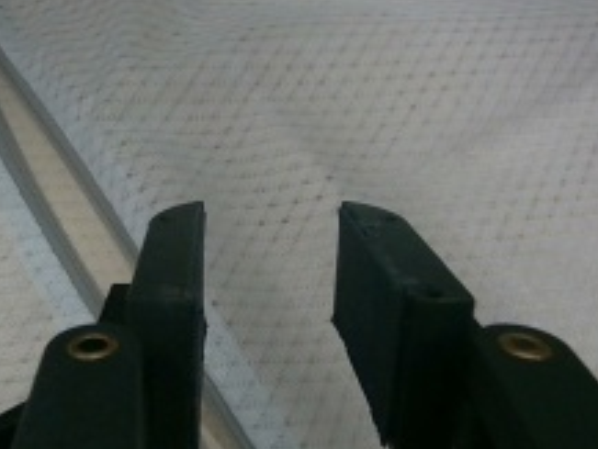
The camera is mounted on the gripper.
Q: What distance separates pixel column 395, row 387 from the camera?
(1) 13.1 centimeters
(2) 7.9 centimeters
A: 2
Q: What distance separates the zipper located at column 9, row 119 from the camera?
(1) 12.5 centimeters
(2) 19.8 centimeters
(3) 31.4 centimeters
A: 2
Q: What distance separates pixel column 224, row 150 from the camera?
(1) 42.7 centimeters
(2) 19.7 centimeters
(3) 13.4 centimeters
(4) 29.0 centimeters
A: 2
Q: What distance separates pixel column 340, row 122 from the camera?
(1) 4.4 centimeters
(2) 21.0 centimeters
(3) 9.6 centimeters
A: 2
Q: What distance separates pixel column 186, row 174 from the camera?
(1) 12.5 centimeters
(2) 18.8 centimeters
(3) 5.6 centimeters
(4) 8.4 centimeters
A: 2
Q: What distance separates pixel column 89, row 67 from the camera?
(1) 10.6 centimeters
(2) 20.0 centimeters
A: 2
